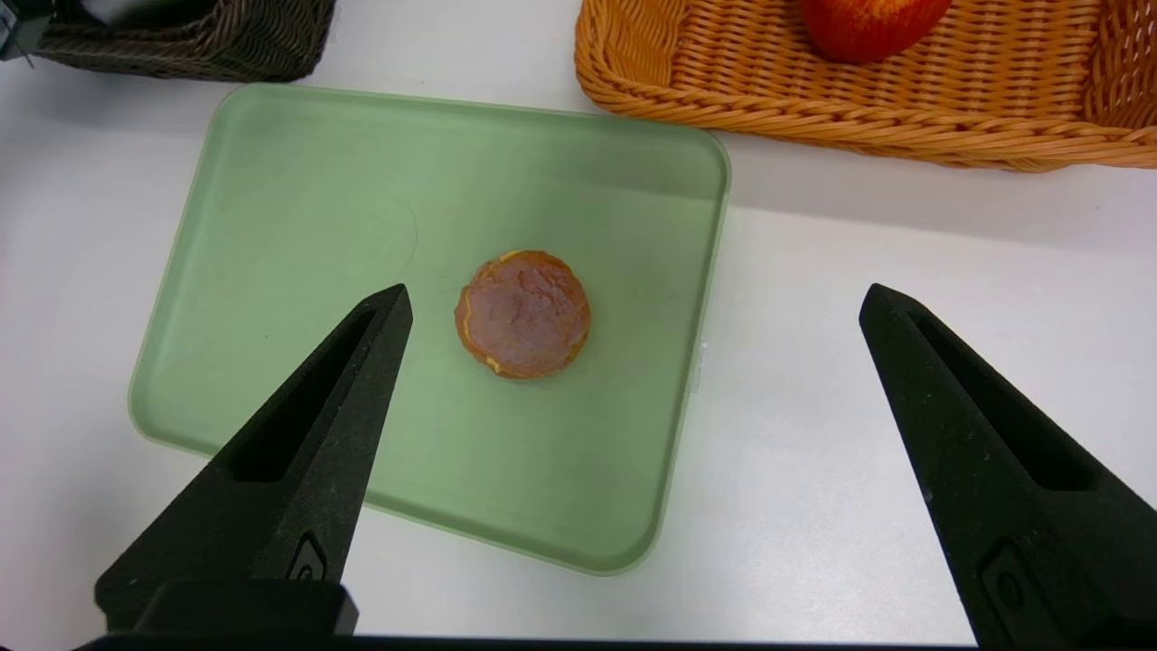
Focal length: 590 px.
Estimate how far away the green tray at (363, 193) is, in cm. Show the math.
True span ~ 27.5 cm
Edges: (383, 508), (472, 104)
Span in the image = sqrt((472 - 383)**2 + (508 - 104)**2) = 414 px
Distance = focal length * true span / span in the image = 590 * 27.5 / 414 = 39.2 cm
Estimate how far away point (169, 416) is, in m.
0.414
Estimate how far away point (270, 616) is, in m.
0.055
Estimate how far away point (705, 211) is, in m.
0.359
